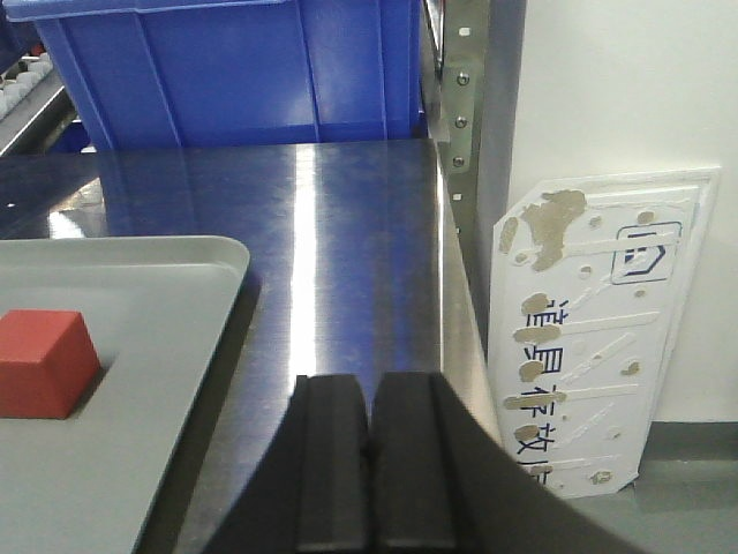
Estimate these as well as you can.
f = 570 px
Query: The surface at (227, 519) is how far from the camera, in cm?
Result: 7.6 cm
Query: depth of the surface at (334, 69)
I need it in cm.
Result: 50.1 cm
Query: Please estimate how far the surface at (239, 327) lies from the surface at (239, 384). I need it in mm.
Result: 44 mm
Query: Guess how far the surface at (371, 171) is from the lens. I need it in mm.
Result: 460 mm
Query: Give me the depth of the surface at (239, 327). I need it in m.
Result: 0.309 m
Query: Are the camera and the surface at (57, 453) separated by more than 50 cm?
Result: Nope
